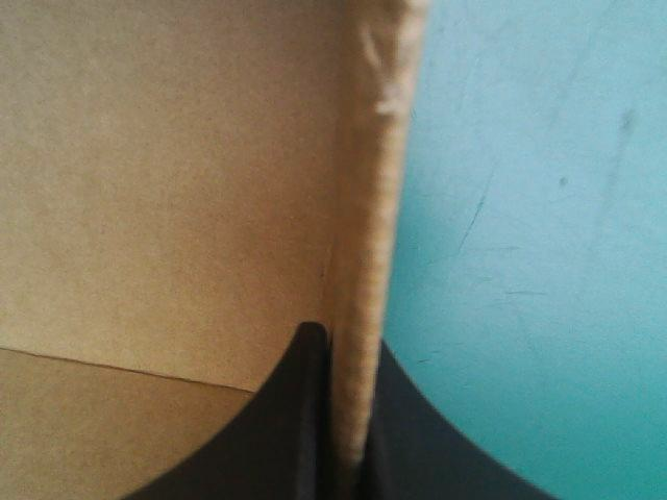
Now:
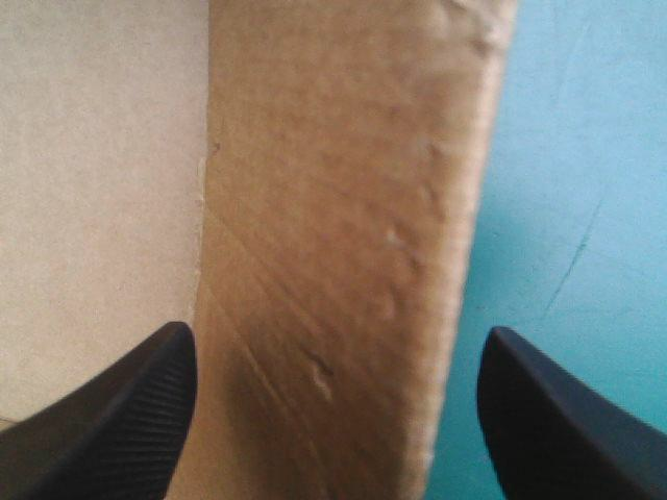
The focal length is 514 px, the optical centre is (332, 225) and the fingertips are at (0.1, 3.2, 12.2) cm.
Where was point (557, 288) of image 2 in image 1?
[465, 232]
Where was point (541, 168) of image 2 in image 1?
[453, 151]
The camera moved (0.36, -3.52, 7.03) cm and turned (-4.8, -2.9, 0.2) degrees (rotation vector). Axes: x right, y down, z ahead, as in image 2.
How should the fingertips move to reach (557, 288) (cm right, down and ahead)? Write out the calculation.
Same point in image 1: (465, 232)
Lens distortion: small
With the camera's turn undone = (465, 232) rotated by (4.8, 2.9, -0.2) degrees = (493, 188)
Disparity in y = 188 − 288 = -100 px
Pixels from centre = 188 − 225 = -37 px
Depth = (focal length × move down − pixels from centre × move ahead) / disparity = (514 × (-3.52) − (-37) × 7.03) / (-100) = (-1809.28 − (-260.11)) / (-100) = -1549.17 / (-100) = 15.5 cm
Right of the camera = (x − centre x) × depth / focal length = (557 − 332) × 15.5 / 514 = 6.8 cm
Down from the camera = (y − centre y) × depth / focal length = (288 − 225) × 15.5 / 514 = 1.9 cm
From the fingertips = (right, down, depth) − fingertips = (6.8, 1.9, 15.5) − (0.1, 3.2, 12.2) = (6.7, -1.3, 3.3) cm
Would the fingertips close on that exact spot? no
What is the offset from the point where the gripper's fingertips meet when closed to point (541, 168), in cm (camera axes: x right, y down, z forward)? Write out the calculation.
Same point in image 1: (453, 151)
Lens distortion: small
With the camera's turn undone = (453, 151) rotated by (4.8, 2.9, -0.2) degrees = (483, 105)
Disparity in y = 105 − 168 = -63 px
Pixels from centre = 105 − 225 = -120 px
Depth = (focal length × move down − pixels from centre × move ahead) / disparity = (514 × (-3.52) − (-120) × 7.03) / (-63) = (-1809.28 − (-843.6)) / (-63) = -965.68 / (-63) = 15.3 cm
Right of the camera = (x − centre x) × depth / focal length = (541 − 332) × 15.3 / 514 = 6.2 cm
Down from the camera = (y − centre y) × depth / focal length = (168 − 225) × 15.3 / 514 = -1.7 cm
From the fingertips = (right, down, depth) − fingertips = (6.2, -1.7, 15.3) − (0.1, 3.2, 12.2) = (6.1, -4.9, 3.1) cm
Would the fingertips close on that exact spot? no
